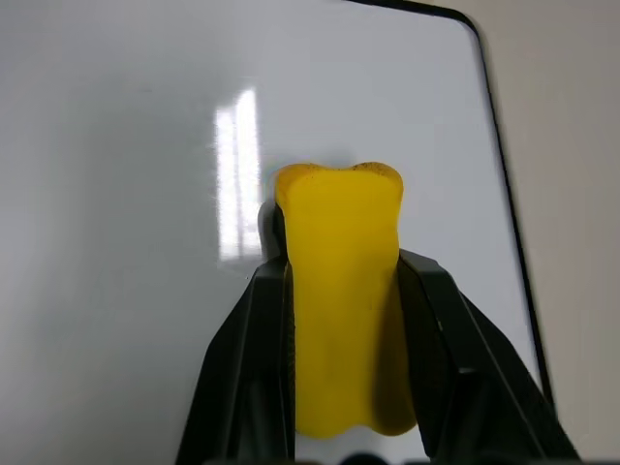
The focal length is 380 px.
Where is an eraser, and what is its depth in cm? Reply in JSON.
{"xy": [341, 290], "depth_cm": 9.0}
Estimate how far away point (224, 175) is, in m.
0.118
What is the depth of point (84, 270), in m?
0.102
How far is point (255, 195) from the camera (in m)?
0.120
